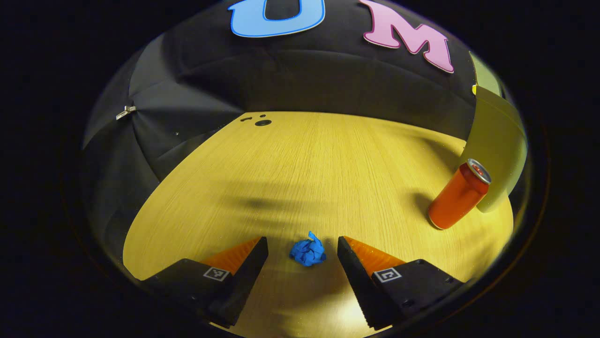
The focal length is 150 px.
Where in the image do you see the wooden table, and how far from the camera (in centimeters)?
[300,178], 24.7 centimeters

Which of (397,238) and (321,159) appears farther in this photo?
(321,159)

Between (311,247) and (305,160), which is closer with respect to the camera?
(311,247)

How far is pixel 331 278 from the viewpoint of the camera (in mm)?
123

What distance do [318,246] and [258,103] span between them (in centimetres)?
54.7

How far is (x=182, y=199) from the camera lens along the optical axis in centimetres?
20.0

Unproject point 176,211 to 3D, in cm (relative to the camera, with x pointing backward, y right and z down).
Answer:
(-17.9, -20.5, 7.1)

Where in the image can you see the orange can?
(458,194)

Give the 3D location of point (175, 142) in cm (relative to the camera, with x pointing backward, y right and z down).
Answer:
(-43.6, -49.6, -14.0)

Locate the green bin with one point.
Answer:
[497,141]

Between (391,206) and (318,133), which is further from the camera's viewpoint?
(318,133)

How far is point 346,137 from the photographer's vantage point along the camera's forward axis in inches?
14.33

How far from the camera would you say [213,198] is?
208mm

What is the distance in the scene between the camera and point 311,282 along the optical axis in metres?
0.120

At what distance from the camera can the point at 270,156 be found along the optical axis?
0.298 meters

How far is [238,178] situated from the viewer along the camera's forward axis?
0.809ft

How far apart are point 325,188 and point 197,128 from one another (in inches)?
22.04

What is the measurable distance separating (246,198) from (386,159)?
11.54 inches

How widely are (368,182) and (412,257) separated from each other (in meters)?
0.160

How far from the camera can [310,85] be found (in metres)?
0.403
